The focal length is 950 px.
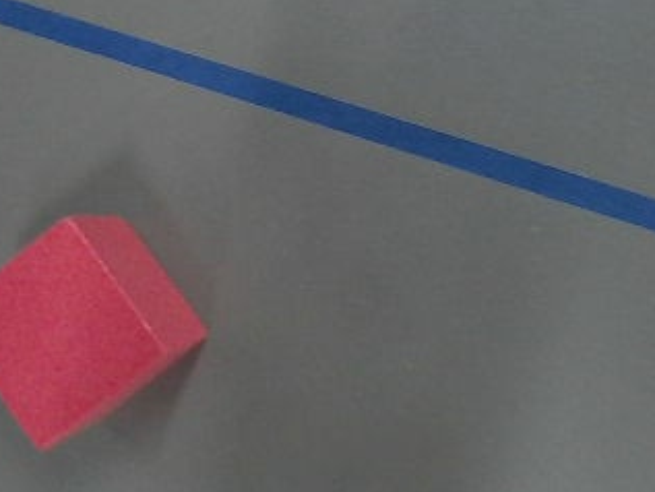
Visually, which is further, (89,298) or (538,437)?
(538,437)

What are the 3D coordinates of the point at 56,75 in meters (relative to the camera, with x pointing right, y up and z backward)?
(-0.096, 0.061, -0.336)

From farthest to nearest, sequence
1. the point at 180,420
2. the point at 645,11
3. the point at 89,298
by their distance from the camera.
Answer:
the point at 180,420, the point at 645,11, the point at 89,298

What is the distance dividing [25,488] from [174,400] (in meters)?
0.062

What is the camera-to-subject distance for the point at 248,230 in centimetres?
33.0

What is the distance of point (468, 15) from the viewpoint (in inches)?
12.58

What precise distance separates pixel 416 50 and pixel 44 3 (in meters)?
0.134

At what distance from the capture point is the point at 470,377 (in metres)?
0.323

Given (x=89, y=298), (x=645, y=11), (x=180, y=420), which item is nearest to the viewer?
(x=89, y=298)

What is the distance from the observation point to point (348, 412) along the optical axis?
0.328 meters

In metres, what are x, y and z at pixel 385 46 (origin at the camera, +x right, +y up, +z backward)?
(0.020, 0.068, -0.323)

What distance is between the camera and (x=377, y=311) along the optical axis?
326 millimetres

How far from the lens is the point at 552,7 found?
12.45 inches

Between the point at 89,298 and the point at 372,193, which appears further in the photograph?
the point at 372,193

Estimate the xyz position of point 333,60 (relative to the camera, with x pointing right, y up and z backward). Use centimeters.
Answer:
(0.2, 6.4, -32.5)

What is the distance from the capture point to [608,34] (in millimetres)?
315

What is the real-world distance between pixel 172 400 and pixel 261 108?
10.5cm

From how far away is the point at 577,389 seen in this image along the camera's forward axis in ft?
1.046

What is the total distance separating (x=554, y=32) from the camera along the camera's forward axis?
0.317 metres

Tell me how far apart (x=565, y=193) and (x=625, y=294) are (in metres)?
0.039

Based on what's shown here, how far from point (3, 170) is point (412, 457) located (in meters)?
0.174

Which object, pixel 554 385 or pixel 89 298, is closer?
pixel 89 298

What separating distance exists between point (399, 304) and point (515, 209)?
50 mm
